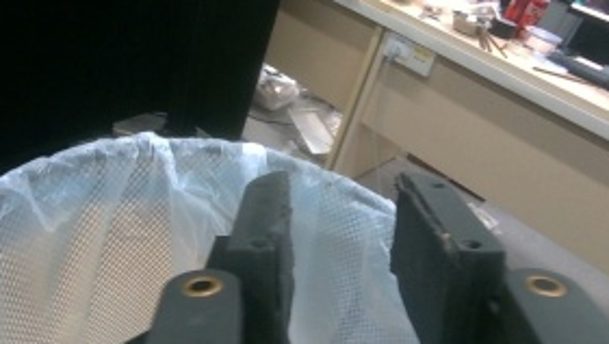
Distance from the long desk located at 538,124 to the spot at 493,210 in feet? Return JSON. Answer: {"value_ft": 2.7}
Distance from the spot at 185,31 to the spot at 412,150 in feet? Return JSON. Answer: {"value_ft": 2.6}
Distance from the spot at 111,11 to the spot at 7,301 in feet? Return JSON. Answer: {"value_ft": 3.5}
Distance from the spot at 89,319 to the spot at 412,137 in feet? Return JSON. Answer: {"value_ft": 4.6}
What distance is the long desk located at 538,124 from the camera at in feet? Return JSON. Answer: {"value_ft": 4.3}
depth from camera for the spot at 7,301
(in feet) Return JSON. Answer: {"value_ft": 0.7}
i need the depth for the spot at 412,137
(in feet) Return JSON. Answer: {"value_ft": 5.1}
